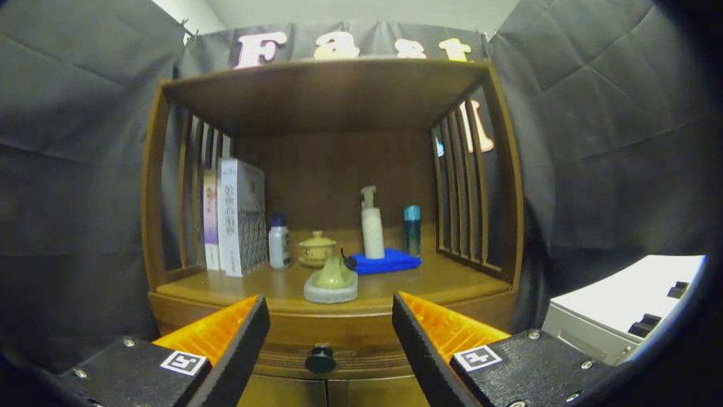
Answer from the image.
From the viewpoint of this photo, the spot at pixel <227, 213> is 43cm away.
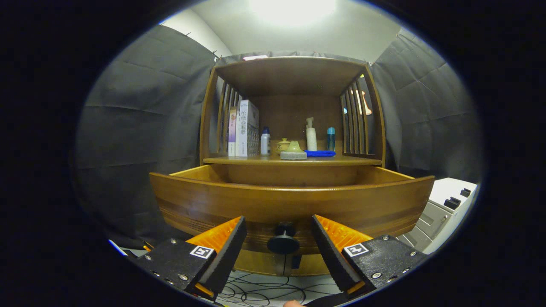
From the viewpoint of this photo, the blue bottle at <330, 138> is 58cm away.
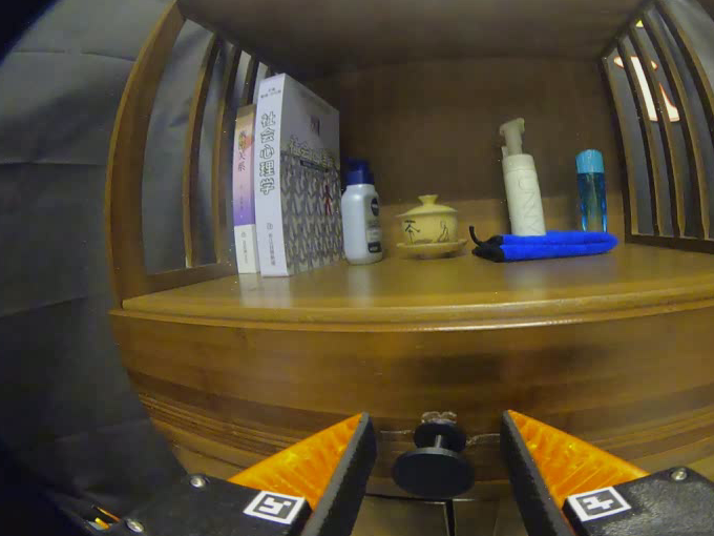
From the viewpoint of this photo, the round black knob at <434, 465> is 12cm away.
